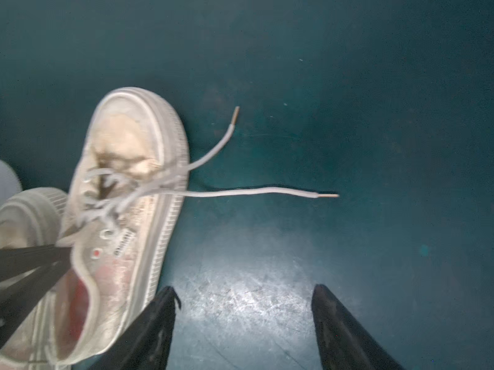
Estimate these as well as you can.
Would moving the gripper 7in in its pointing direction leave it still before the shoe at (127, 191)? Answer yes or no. No.
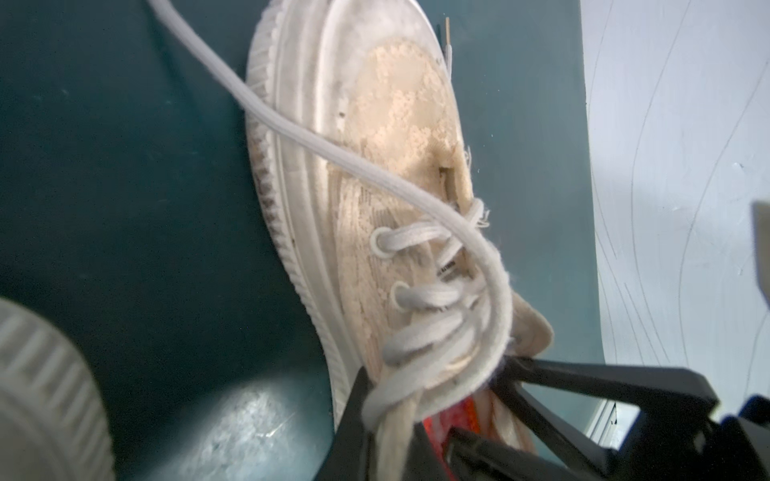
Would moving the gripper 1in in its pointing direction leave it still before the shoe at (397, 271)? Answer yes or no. No.
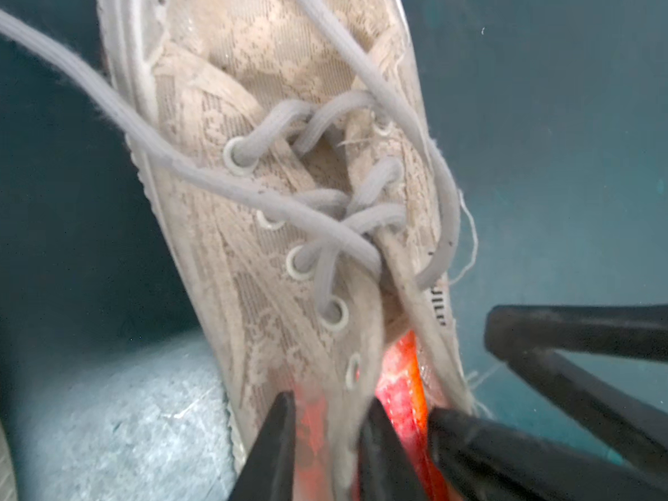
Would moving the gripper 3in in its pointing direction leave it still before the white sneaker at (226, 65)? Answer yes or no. No.
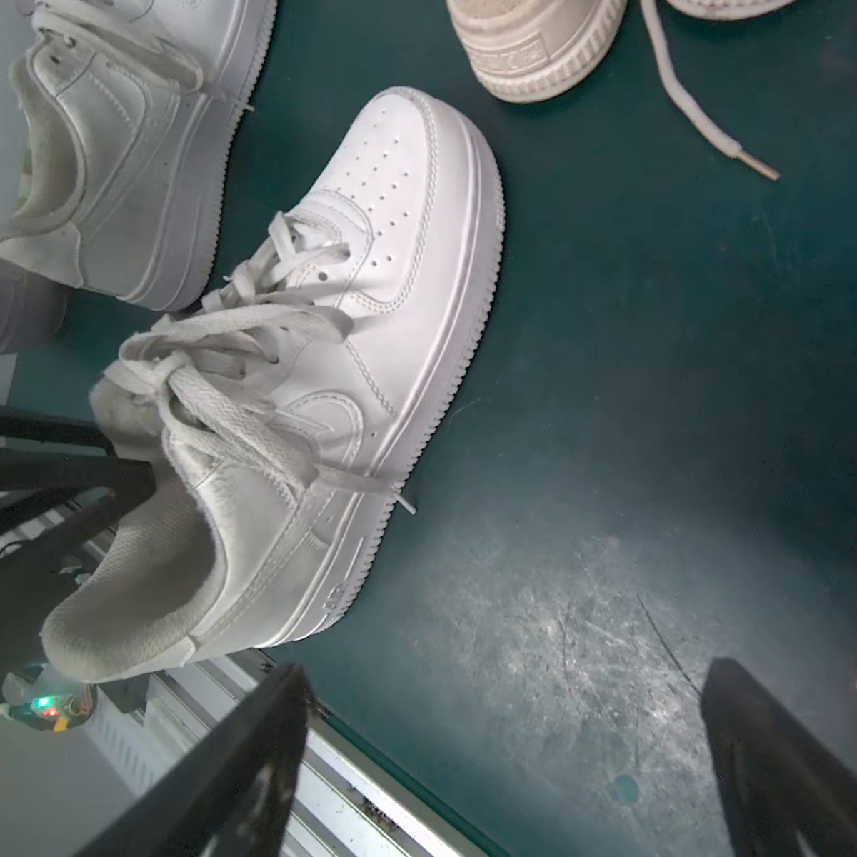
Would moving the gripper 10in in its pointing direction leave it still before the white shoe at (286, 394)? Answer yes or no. No.
